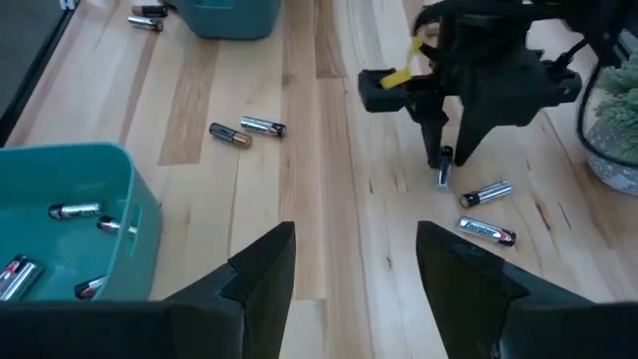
Sliding the dark battery at (220,131) over to the silver-and-black battery at (85,209) would move it in the image in this vertical direction: down.
The silver-and-black battery at (85,209) sits, compared with the dark battery at (220,131), to the left in the photo.
